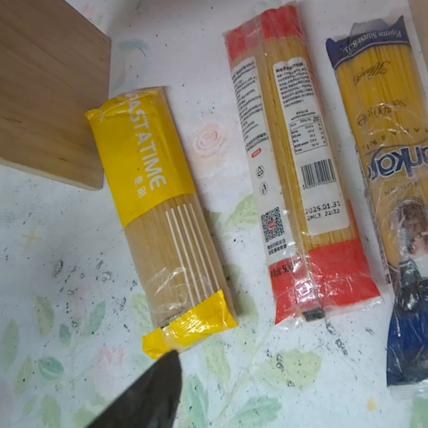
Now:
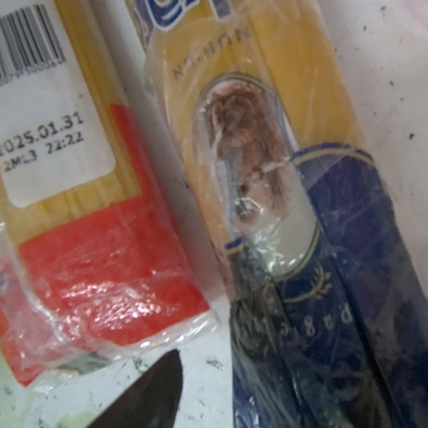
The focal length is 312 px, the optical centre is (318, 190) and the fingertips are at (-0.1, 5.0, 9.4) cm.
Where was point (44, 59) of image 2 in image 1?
[329, 179]
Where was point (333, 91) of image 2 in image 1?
out of view
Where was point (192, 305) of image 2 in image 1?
[374, 291]
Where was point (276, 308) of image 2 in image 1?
[423, 289]
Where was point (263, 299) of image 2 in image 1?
[417, 286]
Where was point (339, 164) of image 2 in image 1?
out of view
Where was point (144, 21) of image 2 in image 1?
[373, 171]
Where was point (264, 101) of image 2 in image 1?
[424, 209]
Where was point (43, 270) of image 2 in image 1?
[316, 262]
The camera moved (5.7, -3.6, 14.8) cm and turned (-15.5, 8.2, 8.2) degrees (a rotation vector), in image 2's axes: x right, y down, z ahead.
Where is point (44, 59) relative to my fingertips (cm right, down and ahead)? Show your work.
Same point in image 1: (329, 179)
Lens distortion: small
Without the rotation = (329, 179) rotated by (15.5, -8.2, -8.2) degrees = (275, 93)
Shift in x = 275 - 44 = 231 px
Pixels from centre = 275 - 318 = -43 px
Depth = (focal length × move right - pixels from centre × move ahead) / shift = (312 × 5.7 - (-43) × 14.8) / 231 = (1778.4 - (-636.4)) / 231 = 2414.8 / 231 = 10.5 cm
Right of the camera ≈ -9.2 cm
Down from the camera ≈ -4.2 cm
From the fingertips = (right, down, depth) - fingertips = (-9.2, -4.2, 10.5) - (-0.1, 5.0, 9.4) = (-9.1, -9.2, 1.1) cm
Would the fingertips close on that exact spot? no
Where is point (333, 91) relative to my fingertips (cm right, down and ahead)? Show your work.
Same point in image 1: out of view, so can't triangulate
Depth by eye ≈ 9.3 cm
Right of the camera ≈ 0.4 cm
Down from the camera ≈ -2.7 cm
From the fingertips = (right, down, depth) - fingertips = (0.4, -2.7, 9.3) - (-0.1, 5.0, 9.4) = (0.5, -7.7, -0.1) cm
Would the fingertips close on that exact spot? no
